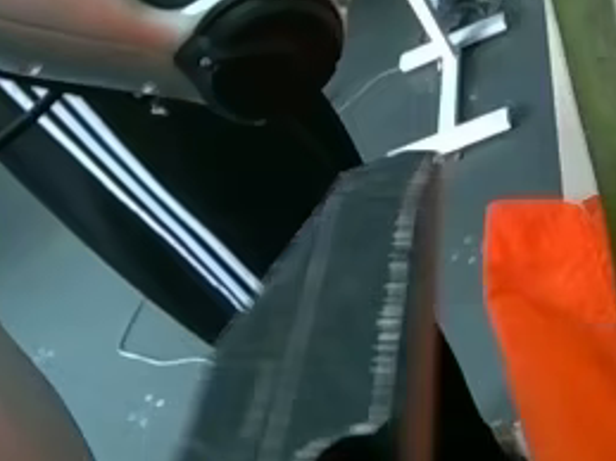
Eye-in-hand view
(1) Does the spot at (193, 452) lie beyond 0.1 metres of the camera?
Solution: nope
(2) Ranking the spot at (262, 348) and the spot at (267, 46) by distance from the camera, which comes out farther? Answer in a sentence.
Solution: Checking the spot at (262, 348) against the spot at (267, 46), the farther from the camera turns out to be the spot at (267, 46).
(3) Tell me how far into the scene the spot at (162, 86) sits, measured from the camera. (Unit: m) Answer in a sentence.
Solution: Looking through the camera, the spot at (162, 86) is about 0.377 metres away.
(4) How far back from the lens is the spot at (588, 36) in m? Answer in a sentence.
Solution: The picture puts the spot at (588, 36) at a depth of 0.067 metres.
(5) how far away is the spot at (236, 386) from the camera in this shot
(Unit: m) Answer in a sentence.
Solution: From the look of it, the spot at (236, 386) is 0.064 metres from the camera.
